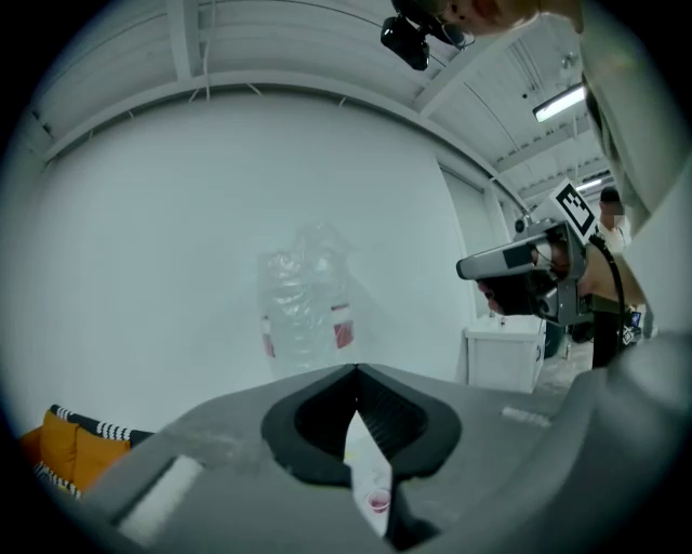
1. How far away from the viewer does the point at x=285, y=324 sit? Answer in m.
Around 0.323 metres
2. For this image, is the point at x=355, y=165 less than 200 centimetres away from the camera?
Yep
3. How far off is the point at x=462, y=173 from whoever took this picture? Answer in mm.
Around 1642 millimetres
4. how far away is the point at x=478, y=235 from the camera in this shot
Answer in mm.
Around 1639 millimetres
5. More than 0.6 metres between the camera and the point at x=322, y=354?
Nope
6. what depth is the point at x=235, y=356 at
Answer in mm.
Around 527 millimetres
